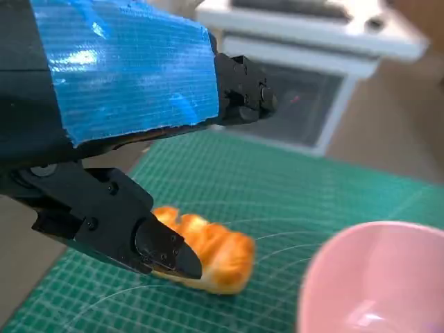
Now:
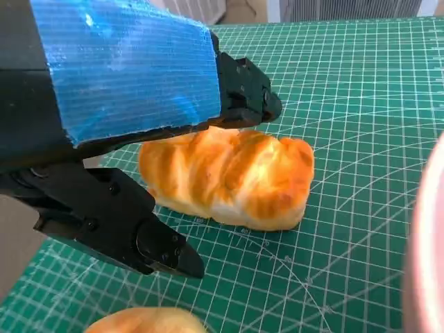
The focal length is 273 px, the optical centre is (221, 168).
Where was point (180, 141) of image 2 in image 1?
[170, 226]
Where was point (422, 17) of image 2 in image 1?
[320, 159]
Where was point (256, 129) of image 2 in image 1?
[214, 218]
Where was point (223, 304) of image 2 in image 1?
out of view
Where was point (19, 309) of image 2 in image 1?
out of view
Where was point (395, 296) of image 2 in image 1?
out of view
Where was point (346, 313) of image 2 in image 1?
out of view
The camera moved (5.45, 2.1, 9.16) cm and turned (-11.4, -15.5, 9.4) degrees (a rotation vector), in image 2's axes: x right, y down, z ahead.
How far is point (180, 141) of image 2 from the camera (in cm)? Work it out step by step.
In image 1: (170, 226)
Lens distortion: small
Without the rotation = (170, 226) rotated by (11.4, 15.5, -9.4) degrees = (250, 172)
Parallax in x = 250 − 180 = 70 px
Pixels from centre = 250 − 221 = 29 px
Depth = (focal length × move right − pixels from centre × move ahead) ÷ parallax = (273 × 5.45 − 29 × 9.16) ÷ 70 = (1487.85 − 265.64) ÷ 70 = 1222.21 ÷ 70 = 17.5 cm
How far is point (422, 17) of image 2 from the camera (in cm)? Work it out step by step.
In image 1: (320, 159)
Lens distortion: small
Without the rotation = (320, 159) rotated by (11.4, 15.5, -9.4) degrees = (412, 71)
Parallax in y = 71 − 17 = 54 px
Pixels from centre = 71 − 168 = -97 px
Depth = (focal length × move down − pixels from centre × move ahead) ÷ parallax = (273 × 2.1 − (-97) × 9.16) ÷ 54 = (573.3 − (-888.52)) ÷ 54 = 1461.82 ÷ 54 = 27.1 cm
